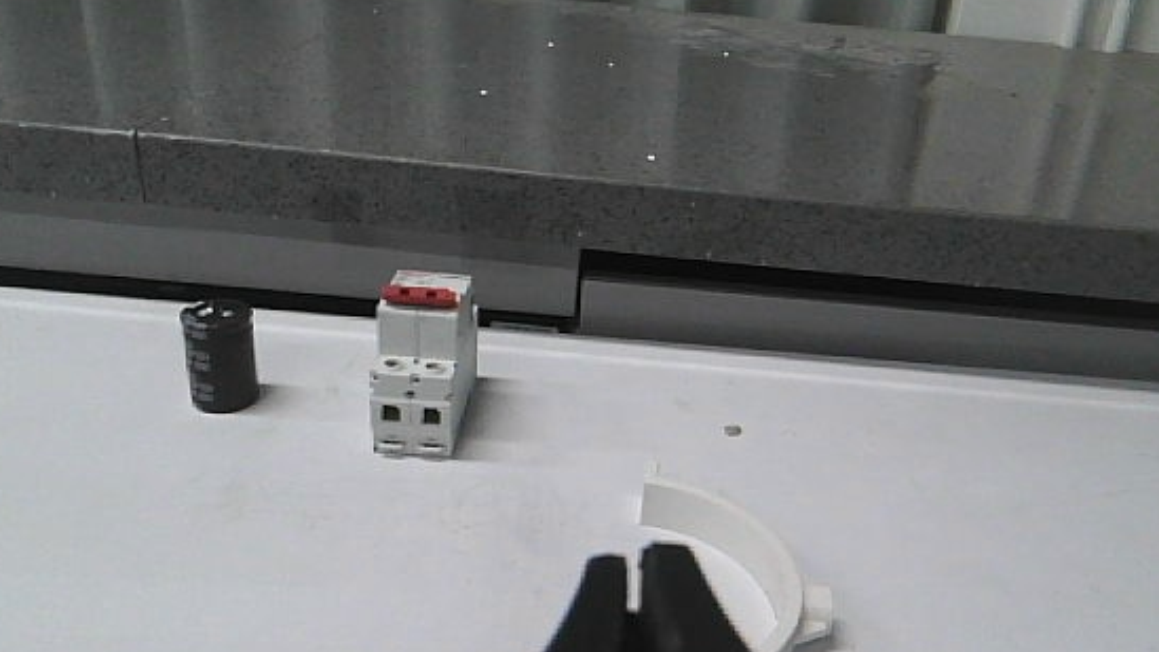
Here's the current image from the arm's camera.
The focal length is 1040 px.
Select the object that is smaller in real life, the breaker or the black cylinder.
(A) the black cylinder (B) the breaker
A
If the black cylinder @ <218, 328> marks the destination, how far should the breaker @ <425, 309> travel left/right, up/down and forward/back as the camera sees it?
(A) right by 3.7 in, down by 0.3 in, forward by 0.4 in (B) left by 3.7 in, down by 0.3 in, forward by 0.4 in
B
